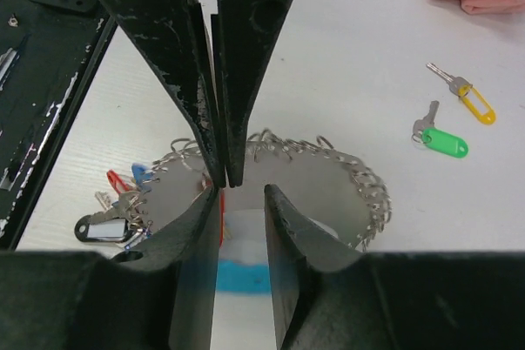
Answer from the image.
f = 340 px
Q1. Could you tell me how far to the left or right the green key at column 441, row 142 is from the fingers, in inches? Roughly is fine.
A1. right 8

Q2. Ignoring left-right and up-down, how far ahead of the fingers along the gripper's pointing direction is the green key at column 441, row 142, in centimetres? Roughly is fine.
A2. 13

